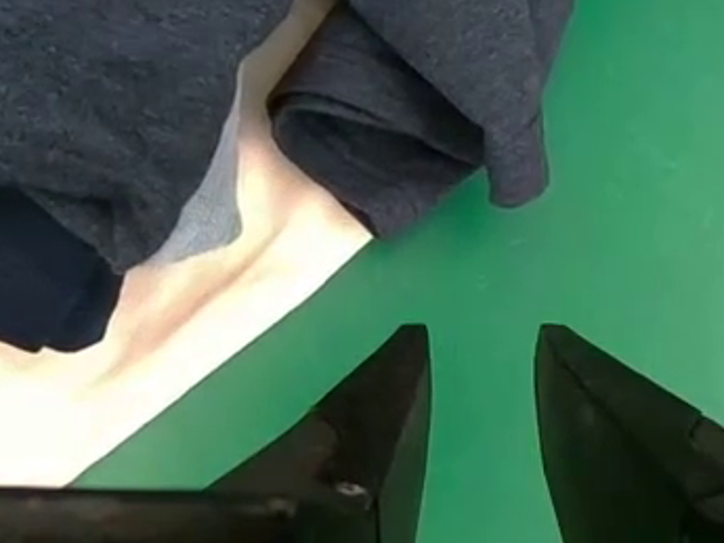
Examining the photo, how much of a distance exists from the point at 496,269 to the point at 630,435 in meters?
0.154

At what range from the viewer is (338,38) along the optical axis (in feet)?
0.648

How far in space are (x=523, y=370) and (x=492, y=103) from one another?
0.289ft

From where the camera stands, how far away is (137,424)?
7.84 inches

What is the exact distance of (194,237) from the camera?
0.615ft

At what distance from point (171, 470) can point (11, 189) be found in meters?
0.095

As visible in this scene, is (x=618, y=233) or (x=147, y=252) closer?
(x=147, y=252)

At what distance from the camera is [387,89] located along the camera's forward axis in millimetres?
192

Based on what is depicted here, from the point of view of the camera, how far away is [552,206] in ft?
0.739

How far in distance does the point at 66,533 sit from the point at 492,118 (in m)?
0.156

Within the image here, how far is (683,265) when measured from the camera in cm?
22.7

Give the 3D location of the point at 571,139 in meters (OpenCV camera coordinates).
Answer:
(0.073, -0.046, 0.230)

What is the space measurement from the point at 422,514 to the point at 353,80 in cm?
13.0

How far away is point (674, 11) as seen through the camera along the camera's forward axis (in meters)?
0.242

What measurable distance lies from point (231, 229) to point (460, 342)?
79mm

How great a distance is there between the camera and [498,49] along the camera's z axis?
17.6cm

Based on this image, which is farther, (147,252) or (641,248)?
(641,248)

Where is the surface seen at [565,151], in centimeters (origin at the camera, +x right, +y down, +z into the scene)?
(7.0, -4.1, 22.8)

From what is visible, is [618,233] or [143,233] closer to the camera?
[143,233]

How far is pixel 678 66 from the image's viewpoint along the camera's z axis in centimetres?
23.9

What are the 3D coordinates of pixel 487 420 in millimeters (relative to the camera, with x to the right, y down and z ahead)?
(40, 46, 213)
